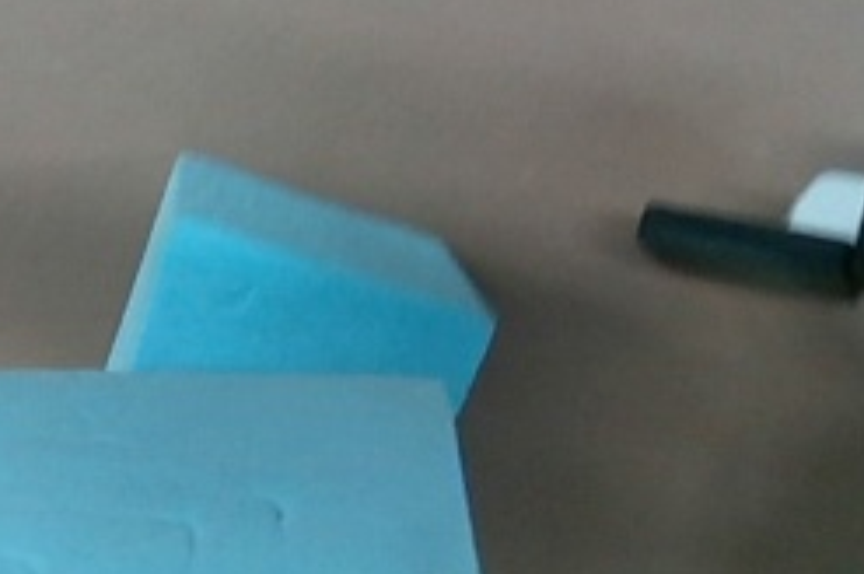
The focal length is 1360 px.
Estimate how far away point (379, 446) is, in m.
0.161
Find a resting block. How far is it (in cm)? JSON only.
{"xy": [306, 295], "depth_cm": 20.7}
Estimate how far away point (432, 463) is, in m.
0.156
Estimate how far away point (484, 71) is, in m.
0.279
